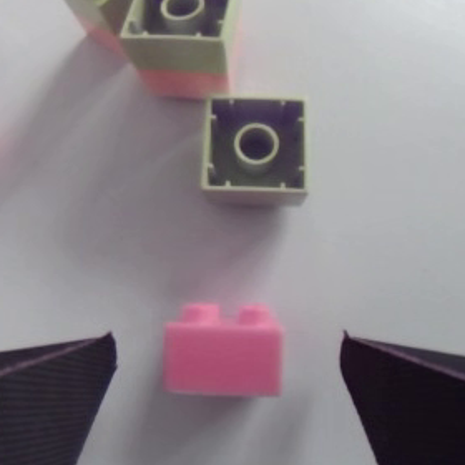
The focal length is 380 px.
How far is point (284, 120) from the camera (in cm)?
11.3
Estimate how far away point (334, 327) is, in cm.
12.4
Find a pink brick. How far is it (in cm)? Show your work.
Location: (221, 352)
Edge pixels: (164, 348), (280, 352)
Span in the image = sqrt((280 - 164)**2 + (352 - 348)**2) = 116 px
Actual span ~ 3.1 cm
Depth = focal length * actual span / span in the image = 380 * 3.1 / 116 = 10.2 cm
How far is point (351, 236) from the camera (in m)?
0.127
